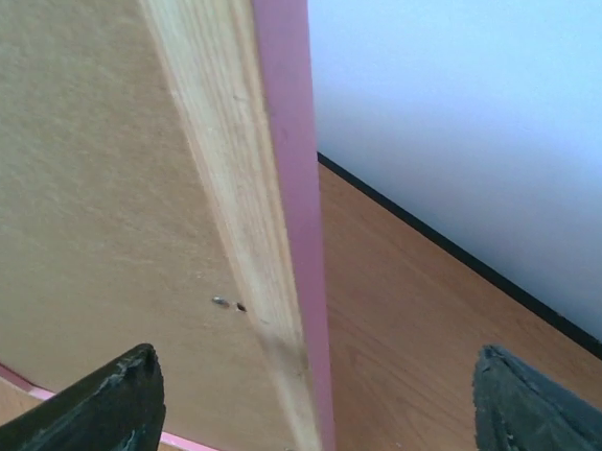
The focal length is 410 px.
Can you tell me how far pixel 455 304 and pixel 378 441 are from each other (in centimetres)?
18.6

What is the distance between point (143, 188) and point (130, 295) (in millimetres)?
69

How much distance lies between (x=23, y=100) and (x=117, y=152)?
0.03 metres

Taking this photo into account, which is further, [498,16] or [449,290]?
[449,290]

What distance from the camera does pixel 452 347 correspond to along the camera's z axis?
1.460 feet

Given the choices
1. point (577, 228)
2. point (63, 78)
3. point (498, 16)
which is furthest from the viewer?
point (577, 228)

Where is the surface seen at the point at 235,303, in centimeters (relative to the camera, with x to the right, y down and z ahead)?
(-2.0, 2.4, 12.9)

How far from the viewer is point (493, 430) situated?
84 mm

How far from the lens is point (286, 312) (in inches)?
4.63

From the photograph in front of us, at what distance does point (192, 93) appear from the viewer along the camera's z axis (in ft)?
0.25

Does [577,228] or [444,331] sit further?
[444,331]

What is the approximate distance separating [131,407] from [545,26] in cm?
41.2

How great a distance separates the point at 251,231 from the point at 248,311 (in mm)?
39

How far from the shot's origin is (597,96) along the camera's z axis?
0.34m

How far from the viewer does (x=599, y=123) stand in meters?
0.34

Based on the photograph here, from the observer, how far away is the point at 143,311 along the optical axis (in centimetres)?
16.4

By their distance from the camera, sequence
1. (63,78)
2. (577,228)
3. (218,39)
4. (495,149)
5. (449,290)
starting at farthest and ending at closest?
(449,290)
(495,149)
(577,228)
(63,78)
(218,39)

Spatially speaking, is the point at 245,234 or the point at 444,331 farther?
the point at 444,331

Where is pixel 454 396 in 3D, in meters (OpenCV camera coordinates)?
(0.154, 0.172, 0.407)

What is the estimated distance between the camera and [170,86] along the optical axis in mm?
76

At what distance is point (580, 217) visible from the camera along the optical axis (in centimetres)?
39.8

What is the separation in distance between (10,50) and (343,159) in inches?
24.64

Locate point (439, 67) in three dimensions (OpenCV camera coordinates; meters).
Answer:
(0.155, -0.177, 0.449)
